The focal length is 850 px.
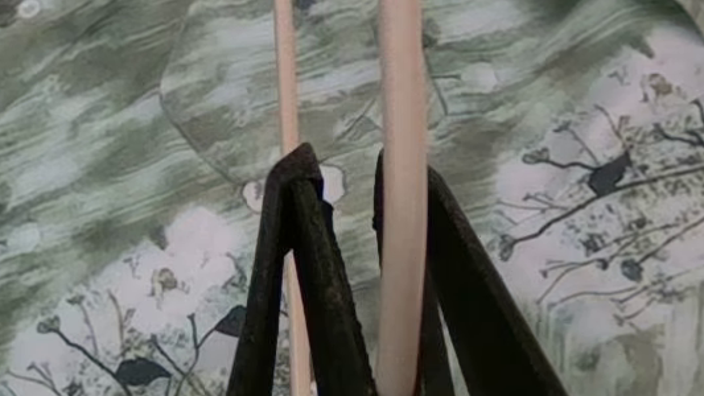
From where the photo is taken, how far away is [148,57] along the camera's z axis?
0.393 meters

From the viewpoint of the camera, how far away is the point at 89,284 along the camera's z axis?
0.355 meters

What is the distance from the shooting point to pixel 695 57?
0.329 m

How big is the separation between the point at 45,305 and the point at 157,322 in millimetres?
53

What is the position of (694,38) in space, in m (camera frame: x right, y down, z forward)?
(0.128, -0.060, 0.333)

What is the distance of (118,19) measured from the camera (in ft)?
1.328

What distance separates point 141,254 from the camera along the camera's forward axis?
0.356 meters

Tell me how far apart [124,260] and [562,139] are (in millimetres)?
184

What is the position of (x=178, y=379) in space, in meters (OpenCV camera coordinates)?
(-0.068, 0.071, 0.331)

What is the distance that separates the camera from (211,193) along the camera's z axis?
0.361 meters

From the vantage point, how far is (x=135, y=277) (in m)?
0.352

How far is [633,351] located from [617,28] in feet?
0.414

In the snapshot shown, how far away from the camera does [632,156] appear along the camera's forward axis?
1.052ft

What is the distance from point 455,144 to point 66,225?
17.1 centimetres

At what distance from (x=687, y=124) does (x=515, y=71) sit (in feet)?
0.234

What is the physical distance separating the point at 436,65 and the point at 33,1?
0.208 m

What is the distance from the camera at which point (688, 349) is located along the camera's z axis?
0.970ft

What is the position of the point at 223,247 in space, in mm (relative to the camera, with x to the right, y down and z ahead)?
(-53, 21, 351)
